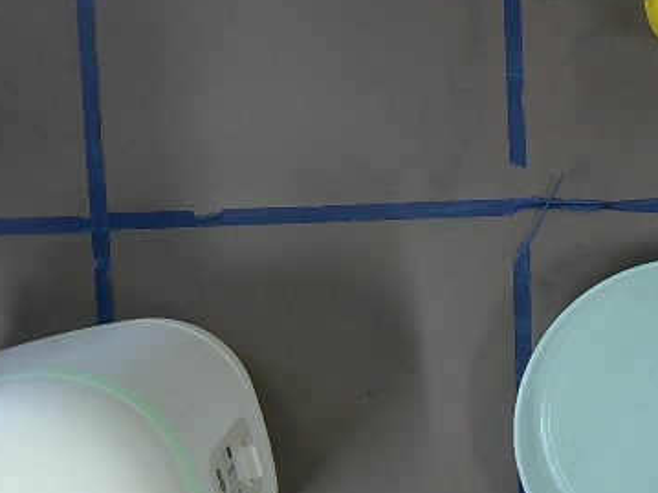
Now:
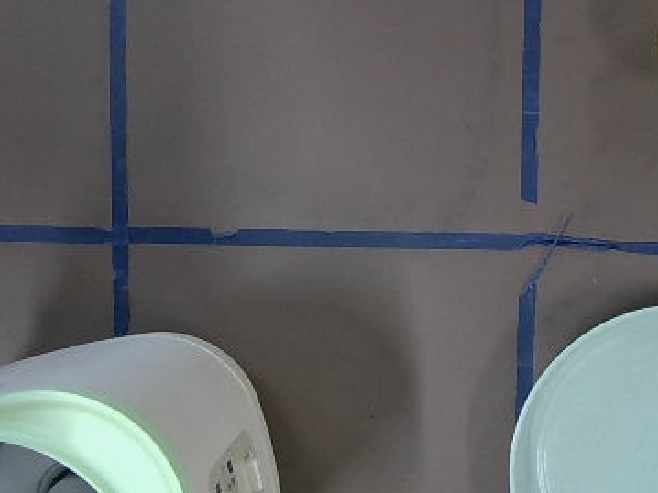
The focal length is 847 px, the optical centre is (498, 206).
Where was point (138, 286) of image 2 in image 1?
[121, 274]
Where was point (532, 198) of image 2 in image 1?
[521, 162]
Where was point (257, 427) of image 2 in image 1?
[253, 413]
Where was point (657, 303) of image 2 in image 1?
[653, 259]
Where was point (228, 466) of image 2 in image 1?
[227, 451]
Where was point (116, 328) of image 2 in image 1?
[101, 317]
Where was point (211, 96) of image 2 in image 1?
[186, 74]
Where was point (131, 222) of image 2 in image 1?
[109, 208]
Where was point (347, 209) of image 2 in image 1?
[333, 183]
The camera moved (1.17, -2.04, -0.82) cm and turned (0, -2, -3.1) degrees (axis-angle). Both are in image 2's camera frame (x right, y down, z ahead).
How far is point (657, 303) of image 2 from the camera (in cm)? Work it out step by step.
Match in image 1: (653, 259)
Lens distortion: small
Without the rotation = (653, 259) rotated by (0, 2, 3.1) degrees = (681, 269)
Disparity in y = 269 - 303 = -34 px
Pixels from centre = 269 - 206 = 63 px
Depth = (focal length · move down - pixels from centre · move ahead) / disparity = (847 · (-2.04) - 63 · (-0.82)) / (-34) = (-1727.88 - (-51.66)) / (-34) = -1676.22 / (-34) = 49.3 cm
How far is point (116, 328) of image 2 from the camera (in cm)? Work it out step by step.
Match in image 1: (101, 317)
Lens distortion: small
Without the rotation = (101, 317) rotated by (0, 2, 3.1) degrees = (131, 295)
Disparity in y = 295 - 328 = -33 px
Pixels from centre = 295 - 206 = 89 px
Depth = (focal length · move down - pixels from centre · move ahead) / disparity = (847 · (-2.04) - 89 · (-0.82)) / (-33) = (-1727.88 - (-72.98)) / (-33) = -1654.9 / (-33) = 50.1 cm
